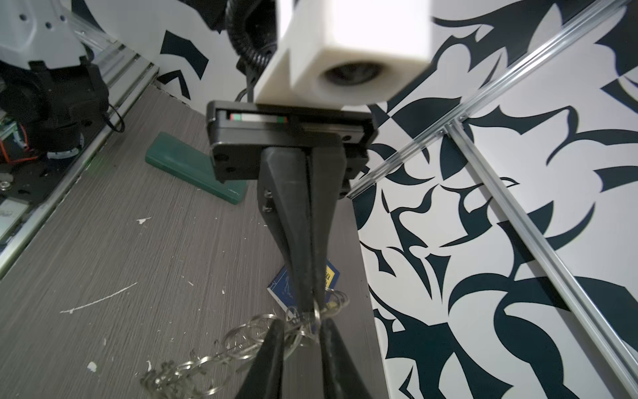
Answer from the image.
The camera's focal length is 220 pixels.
**Am I to the right of the blue booklet at pixel (280, 288), meaning I should slide left?**
yep

**Estimate how much forward motion is left before the fingertips come level with the blue booklet at pixel (280, 288). Measure in centimeters. Reply in plain English.**
It's 28.4 centimeters.

